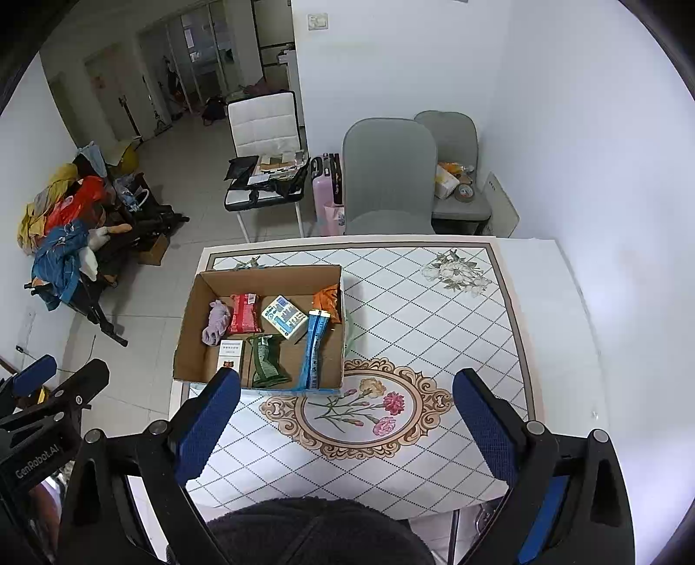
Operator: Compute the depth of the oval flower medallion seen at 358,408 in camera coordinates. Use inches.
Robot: 19.4
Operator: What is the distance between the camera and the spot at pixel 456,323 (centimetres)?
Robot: 57.2
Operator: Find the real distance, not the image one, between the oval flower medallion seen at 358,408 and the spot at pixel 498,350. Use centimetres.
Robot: 34.3
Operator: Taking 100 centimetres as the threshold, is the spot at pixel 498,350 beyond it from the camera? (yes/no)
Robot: no
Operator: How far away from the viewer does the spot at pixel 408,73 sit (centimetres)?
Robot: 90.6
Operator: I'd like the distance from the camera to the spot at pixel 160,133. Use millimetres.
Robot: 2929
